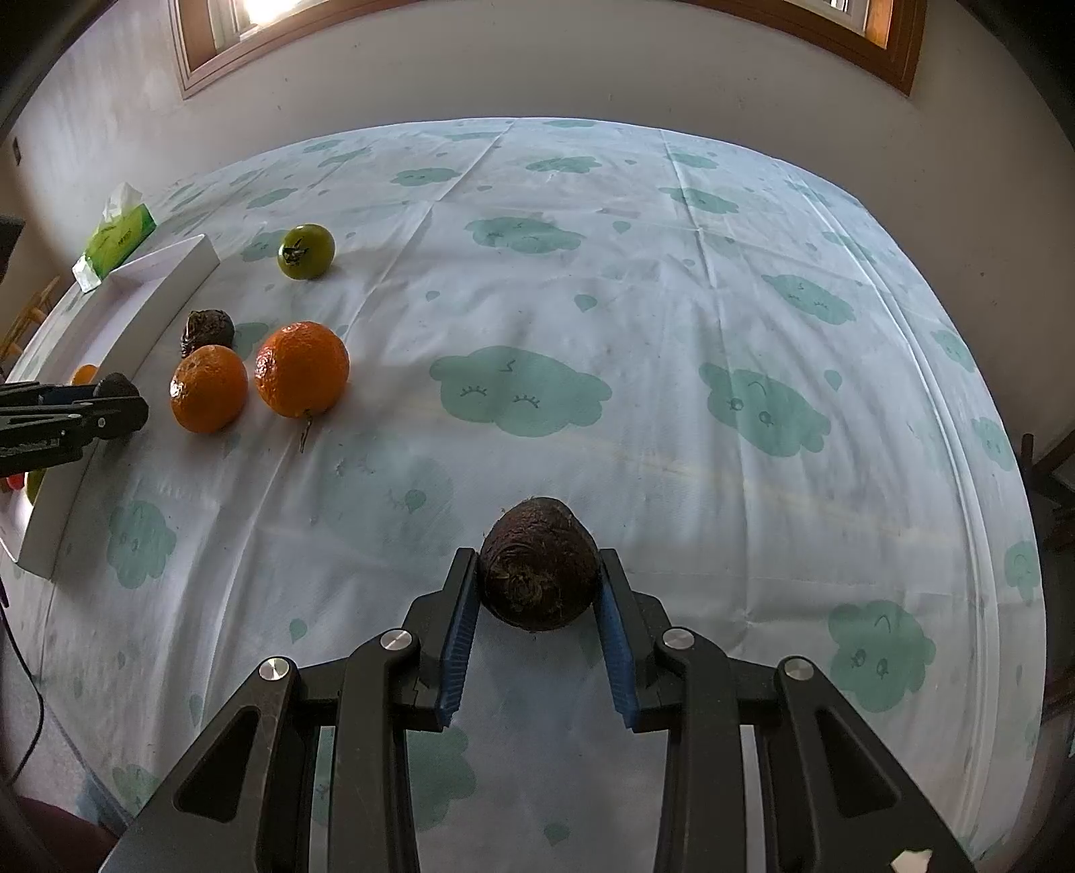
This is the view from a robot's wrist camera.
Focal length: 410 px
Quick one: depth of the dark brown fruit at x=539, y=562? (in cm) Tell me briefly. I'd say 10.2 cm.
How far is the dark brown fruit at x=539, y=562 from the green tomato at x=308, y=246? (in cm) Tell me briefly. Approximately 21.9 cm.
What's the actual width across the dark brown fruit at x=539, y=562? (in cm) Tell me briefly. The dark brown fruit at x=539, y=562: about 3.4 cm.
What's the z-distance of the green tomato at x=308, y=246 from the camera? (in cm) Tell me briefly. About 19.2 cm from the camera.
